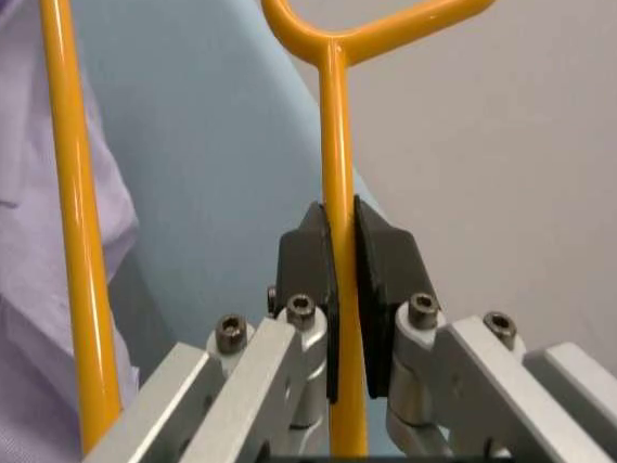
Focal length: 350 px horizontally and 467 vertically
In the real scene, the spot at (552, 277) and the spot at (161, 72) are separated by 70 cm, point to point.
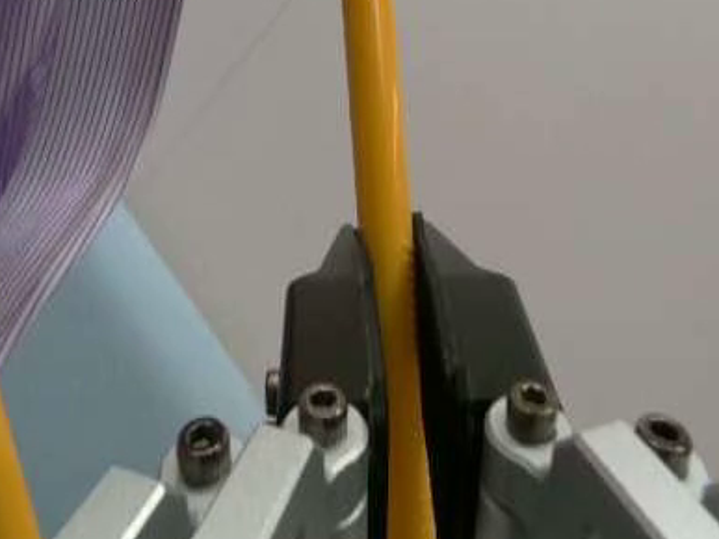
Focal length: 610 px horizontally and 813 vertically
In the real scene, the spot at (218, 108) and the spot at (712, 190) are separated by 47 cm, point to point.
